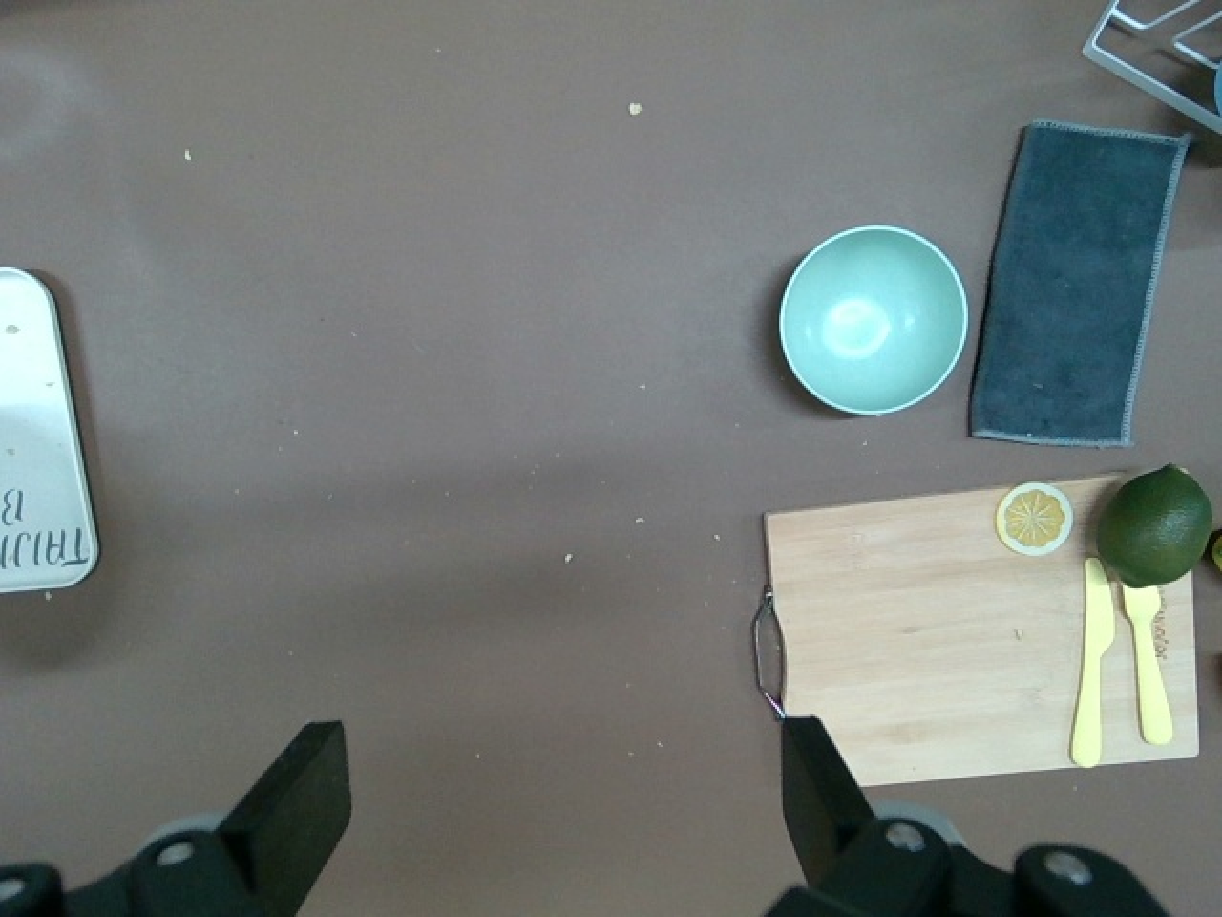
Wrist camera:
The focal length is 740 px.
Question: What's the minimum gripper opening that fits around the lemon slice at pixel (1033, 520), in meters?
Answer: Around 0.059 m, I'd say.

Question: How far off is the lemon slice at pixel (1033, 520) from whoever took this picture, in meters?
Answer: The lemon slice at pixel (1033, 520) sits about 0.574 m away.

